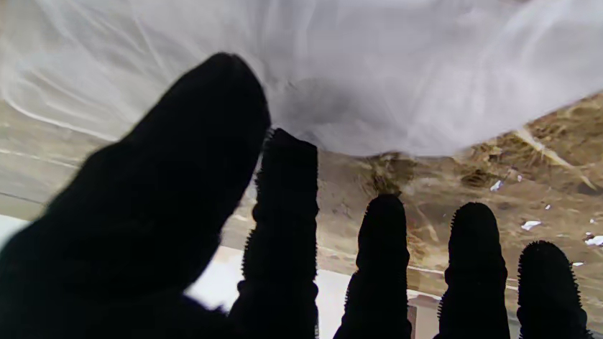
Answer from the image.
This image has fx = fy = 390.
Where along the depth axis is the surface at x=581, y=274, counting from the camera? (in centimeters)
around 21.7 centimeters
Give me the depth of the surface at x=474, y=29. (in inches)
around 3.4 inches
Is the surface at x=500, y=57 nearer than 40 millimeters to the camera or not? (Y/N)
N
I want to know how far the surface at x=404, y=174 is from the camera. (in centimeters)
around 15.3 centimeters
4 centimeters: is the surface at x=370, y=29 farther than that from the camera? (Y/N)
Y
